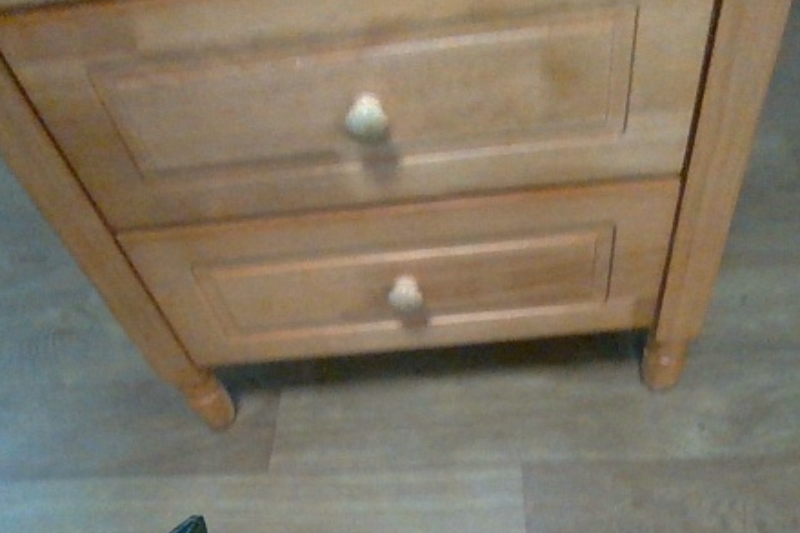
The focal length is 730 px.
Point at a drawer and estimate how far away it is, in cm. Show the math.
Position in the image: (528, 64)
Opposite edges: (43, 116), (705, 47)
Span in pixels = √((705 − 43)² + (116 − 47)²) = 666 px
Actual span ≈ 36.4 cm
Distance from the camera = focal length × actual span / span in pixels = 730 × 36.4 / 666 = 39.9 cm
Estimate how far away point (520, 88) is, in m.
0.397
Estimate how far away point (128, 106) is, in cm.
39.9
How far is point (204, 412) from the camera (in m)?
0.646
